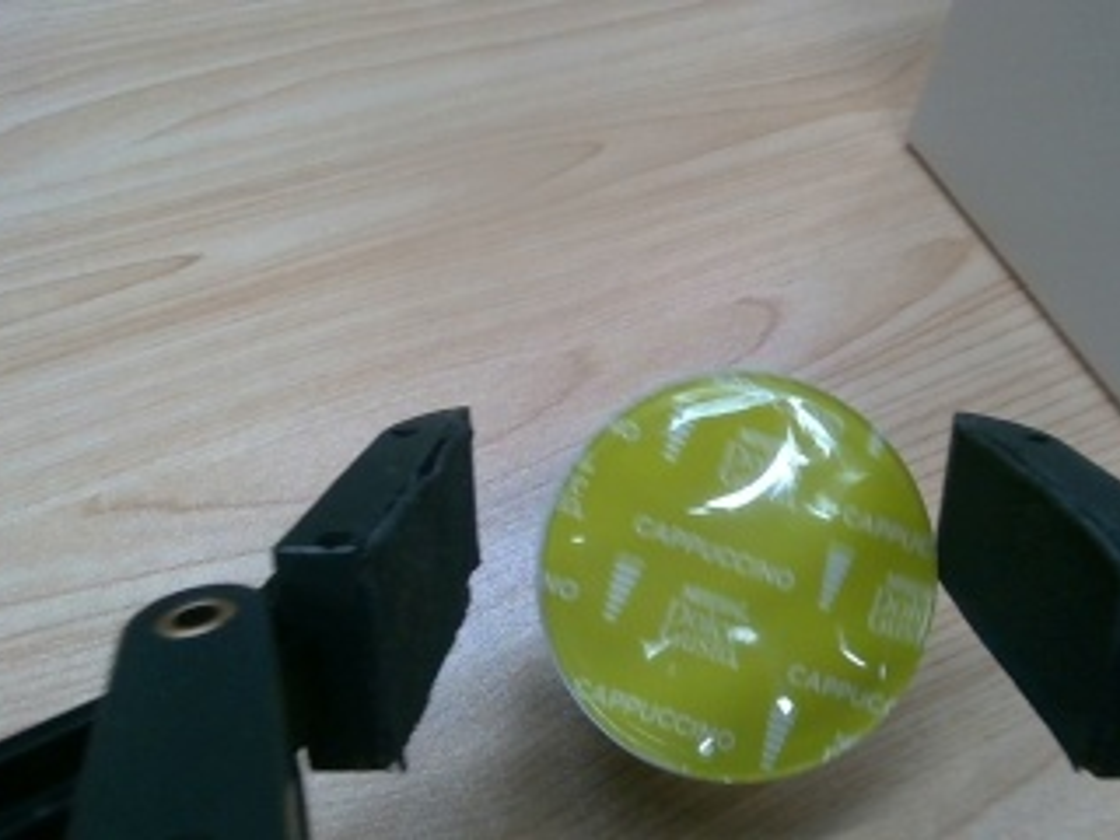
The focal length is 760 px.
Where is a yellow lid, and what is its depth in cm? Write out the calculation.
Position in the image: (740, 568)
Opposite edges: (738, 376), (738, 778)
Apparent span = 778 − 376 = 402 px
True span ≈ 5.0 cm
Distance = focal length × true span ÷ apparent span = 760 × 5.0 ÷ 402 = 9.5 cm
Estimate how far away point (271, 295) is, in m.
0.165
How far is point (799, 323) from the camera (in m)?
0.162
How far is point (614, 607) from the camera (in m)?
0.094
